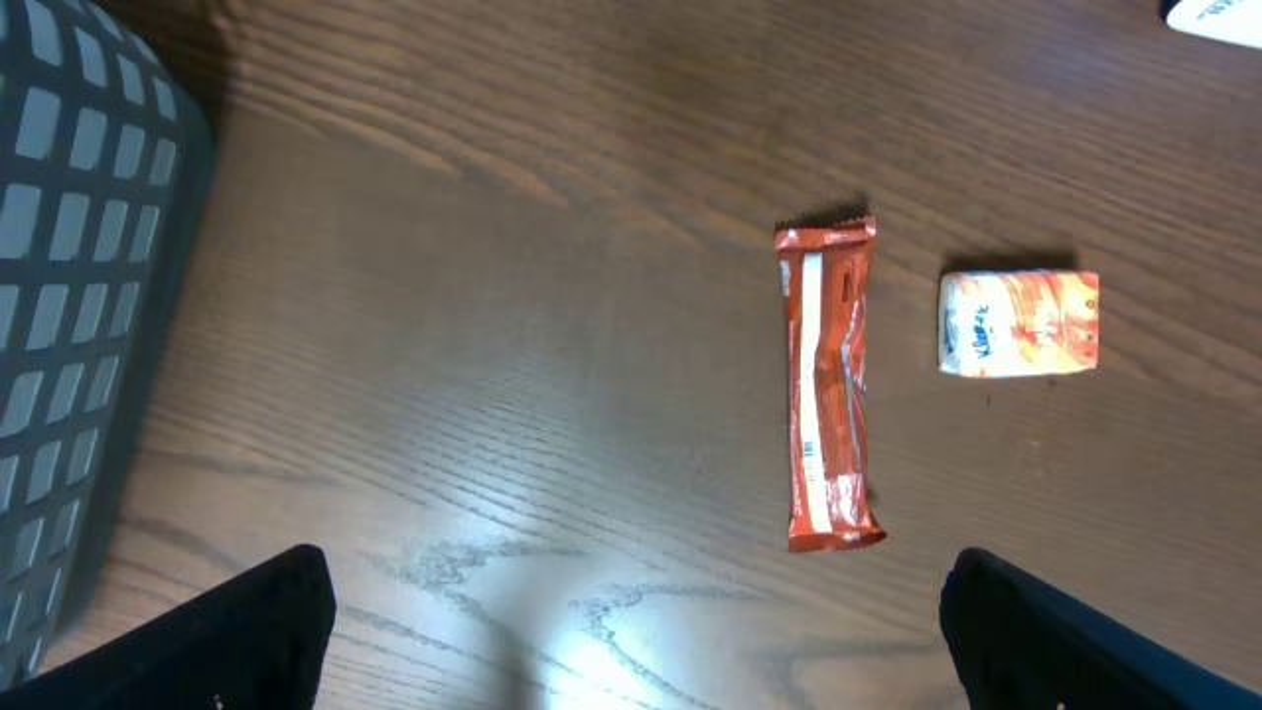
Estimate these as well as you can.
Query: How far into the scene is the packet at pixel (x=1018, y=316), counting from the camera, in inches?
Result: 12.9 in
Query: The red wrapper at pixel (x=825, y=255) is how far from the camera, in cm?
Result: 34.1 cm
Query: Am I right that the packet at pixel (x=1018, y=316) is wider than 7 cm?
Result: no
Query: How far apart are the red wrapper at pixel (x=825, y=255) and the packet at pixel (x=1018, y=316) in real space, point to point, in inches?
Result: 4.0 in
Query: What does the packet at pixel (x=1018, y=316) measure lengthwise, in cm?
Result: 7.7 cm
